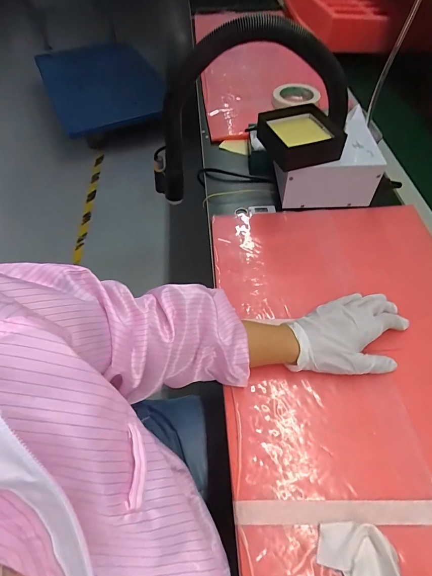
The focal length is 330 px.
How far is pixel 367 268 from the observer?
514 millimetres

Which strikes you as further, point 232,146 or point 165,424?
point 232,146

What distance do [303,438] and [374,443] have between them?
0.247 ft

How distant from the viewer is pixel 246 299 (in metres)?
0.464

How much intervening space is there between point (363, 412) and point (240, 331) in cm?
17.0

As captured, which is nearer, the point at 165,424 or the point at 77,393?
the point at 77,393

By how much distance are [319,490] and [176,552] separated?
0.187 m

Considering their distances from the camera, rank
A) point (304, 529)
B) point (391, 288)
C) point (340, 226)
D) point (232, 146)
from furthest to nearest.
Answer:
point (232, 146) > point (340, 226) > point (391, 288) > point (304, 529)

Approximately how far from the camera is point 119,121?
84.78 inches

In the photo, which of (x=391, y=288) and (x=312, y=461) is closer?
(x=312, y=461)

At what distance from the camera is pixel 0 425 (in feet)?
0.398

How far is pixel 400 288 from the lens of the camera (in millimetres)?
486

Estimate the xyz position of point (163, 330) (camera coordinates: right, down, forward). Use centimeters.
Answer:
(-5.5, 4.5, 34.6)

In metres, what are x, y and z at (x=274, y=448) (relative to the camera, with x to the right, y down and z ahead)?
(0.062, 0.172, 0.352)

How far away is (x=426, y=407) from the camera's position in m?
0.376

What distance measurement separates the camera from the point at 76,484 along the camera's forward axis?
0.165 metres

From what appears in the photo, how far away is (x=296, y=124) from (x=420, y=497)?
0.543 m

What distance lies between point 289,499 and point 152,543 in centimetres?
18.7

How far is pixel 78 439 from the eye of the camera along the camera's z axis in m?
0.162

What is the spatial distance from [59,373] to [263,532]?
0.879ft

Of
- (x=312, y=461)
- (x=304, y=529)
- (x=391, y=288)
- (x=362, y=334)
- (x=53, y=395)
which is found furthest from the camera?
(x=391, y=288)

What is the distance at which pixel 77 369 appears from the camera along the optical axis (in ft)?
0.551

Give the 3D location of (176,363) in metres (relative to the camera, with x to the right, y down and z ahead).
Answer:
(-0.043, 0.082, 0.358)
